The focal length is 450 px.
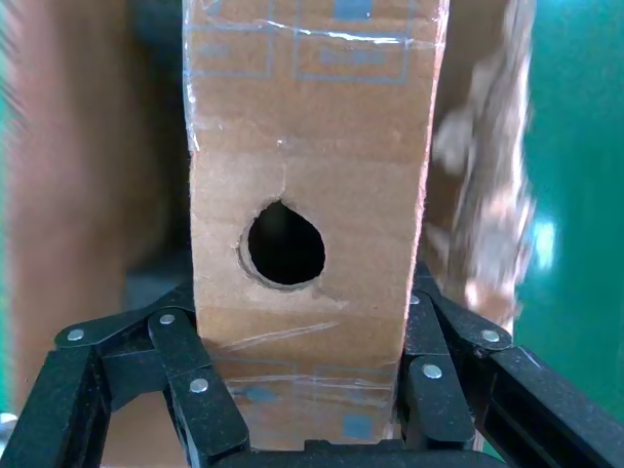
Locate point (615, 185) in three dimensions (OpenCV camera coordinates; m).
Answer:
(0.306, -0.049, 0.456)

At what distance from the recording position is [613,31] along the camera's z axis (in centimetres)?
43.5

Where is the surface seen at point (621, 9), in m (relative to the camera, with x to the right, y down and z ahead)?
(0.295, -0.214, 0.433)

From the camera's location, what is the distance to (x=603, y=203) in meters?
0.46

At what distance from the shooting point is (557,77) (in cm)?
43.9

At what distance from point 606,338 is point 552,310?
0.07 m

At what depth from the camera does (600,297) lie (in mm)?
473

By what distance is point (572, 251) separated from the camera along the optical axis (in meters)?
0.47

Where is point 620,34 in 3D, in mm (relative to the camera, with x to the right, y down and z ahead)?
(296, -192, 435)

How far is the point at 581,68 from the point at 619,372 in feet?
1.06

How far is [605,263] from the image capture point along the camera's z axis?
468 millimetres

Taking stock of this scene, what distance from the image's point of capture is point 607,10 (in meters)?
0.43

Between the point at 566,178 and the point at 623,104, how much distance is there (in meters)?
0.09

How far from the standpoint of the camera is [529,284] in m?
0.47

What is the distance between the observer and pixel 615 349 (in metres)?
0.48
